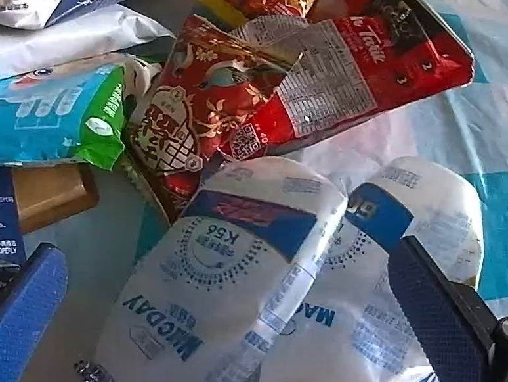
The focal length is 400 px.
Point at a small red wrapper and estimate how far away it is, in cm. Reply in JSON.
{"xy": [215, 80], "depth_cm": 13.8}
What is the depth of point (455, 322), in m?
0.069
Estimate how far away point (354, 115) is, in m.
0.160
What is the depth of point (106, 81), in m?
0.140
